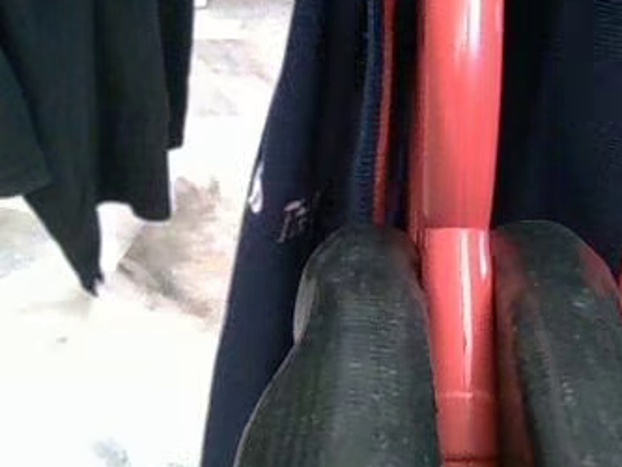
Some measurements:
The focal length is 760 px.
The segment joining the red bar at [458, 120] and point [38, 426] has a length of 35.6 inches.
Judging by eye, the red bar at [458, 120] is 3.3 inches from the camera.
The extra depth of point [19, 367] over point [288, 68] is 32.6 inches.
In camera coordinates, point [286, 79] has a depth of 4.6 inches.
